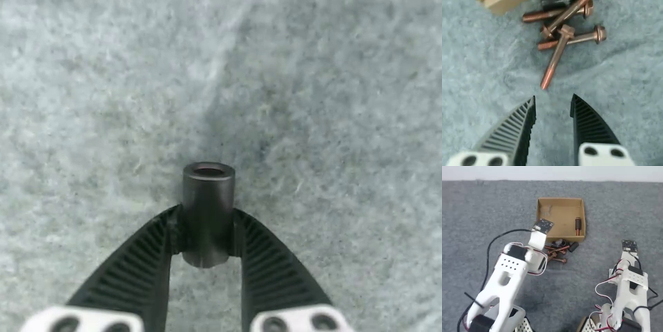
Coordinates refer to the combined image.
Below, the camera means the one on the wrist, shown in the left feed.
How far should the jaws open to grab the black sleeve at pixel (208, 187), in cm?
1.8

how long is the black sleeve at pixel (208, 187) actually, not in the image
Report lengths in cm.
3.9

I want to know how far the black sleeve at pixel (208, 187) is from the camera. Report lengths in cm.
10.5

